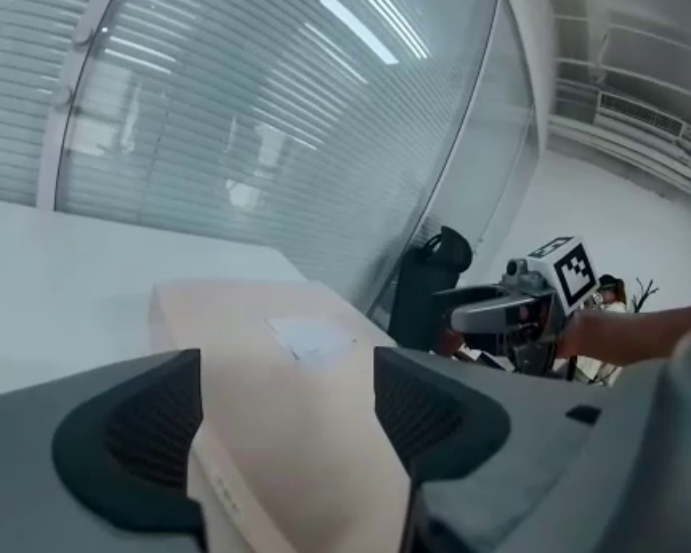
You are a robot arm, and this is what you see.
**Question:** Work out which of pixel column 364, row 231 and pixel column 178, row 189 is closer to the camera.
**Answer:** Pixel column 178, row 189.

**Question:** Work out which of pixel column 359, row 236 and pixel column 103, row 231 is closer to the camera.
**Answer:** Pixel column 103, row 231.

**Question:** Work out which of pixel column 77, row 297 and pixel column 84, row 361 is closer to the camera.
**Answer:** Pixel column 84, row 361.

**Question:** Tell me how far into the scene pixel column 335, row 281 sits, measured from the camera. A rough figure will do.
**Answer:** 34 inches.

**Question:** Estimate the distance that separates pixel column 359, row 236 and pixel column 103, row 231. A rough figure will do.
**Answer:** 28 inches.

